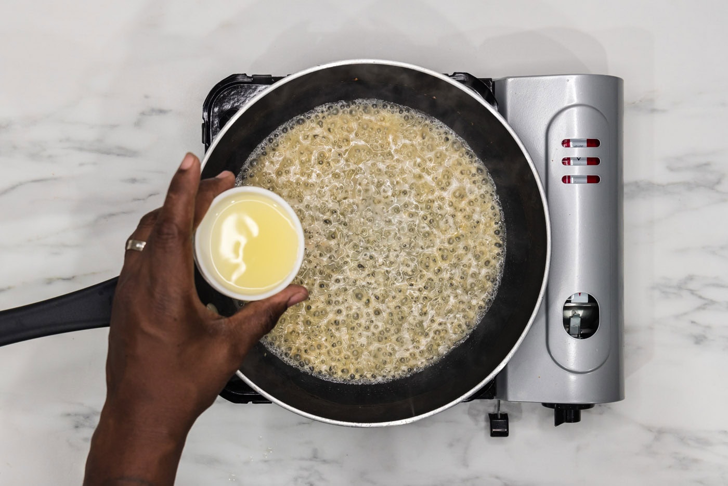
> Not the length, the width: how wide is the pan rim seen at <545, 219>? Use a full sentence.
The span of the pan rim seen at <545, 219> from edge to edge is 27.7 centimetres.
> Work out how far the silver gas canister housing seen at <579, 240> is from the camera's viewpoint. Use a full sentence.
The depth of the silver gas canister housing seen at <579, 240> is 60.7 centimetres.
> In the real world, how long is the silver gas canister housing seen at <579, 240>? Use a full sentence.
Physically, the silver gas canister housing seen at <579, 240> is about 28.8 centimetres in length.
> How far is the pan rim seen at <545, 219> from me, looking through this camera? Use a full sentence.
The camera depth at the pan rim seen at <545, 219> is 56.9 centimetres.
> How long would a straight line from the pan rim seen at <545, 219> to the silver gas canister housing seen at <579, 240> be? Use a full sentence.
The vector from the pan rim seen at <545, 219> to the silver gas canister housing seen at <579, 240> has a length of 5.5 centimetres.
